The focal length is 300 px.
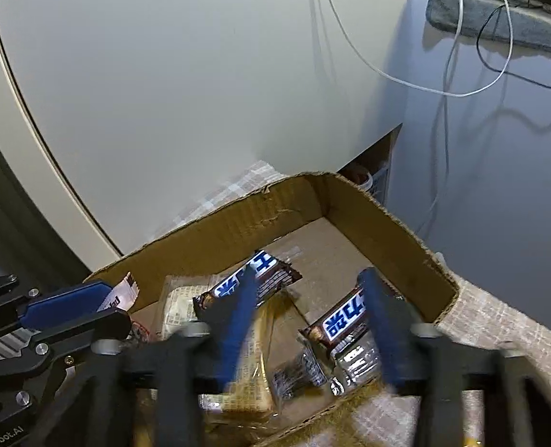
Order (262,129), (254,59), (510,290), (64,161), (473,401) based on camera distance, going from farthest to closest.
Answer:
(510,290), (262,129), (254,59), (64,161), (473,401)

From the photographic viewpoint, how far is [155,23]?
0.216 meters

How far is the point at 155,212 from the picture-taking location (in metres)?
0.333

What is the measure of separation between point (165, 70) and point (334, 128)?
305mm

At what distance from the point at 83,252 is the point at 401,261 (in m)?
0.319

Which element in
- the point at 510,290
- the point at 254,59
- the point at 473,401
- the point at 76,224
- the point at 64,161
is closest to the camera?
the point at 473,401

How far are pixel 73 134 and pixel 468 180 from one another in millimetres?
716

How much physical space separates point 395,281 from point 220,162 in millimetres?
248

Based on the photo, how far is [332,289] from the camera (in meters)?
0.240

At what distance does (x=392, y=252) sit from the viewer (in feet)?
0.724

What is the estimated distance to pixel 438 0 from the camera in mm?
359

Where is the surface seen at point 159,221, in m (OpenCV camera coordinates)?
(-0.142, 0.000, 0.342)

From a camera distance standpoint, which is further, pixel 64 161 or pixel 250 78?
pixel 250 78

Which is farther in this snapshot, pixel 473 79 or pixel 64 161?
pixel 473 79

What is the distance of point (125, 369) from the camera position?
0.071m

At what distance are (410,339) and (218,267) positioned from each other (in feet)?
0.713

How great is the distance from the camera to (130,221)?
315mm

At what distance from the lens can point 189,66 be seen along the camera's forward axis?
0.267 metres

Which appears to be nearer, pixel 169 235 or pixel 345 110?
pixel 169 235

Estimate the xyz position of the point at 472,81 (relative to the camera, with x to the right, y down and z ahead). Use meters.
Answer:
(0.372, -0.268, 0.424)

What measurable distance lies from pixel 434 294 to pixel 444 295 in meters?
0.012

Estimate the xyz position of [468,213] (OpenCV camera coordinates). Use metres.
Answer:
(0.467, -0.018, 0.613)

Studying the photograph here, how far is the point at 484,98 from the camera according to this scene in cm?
42.4
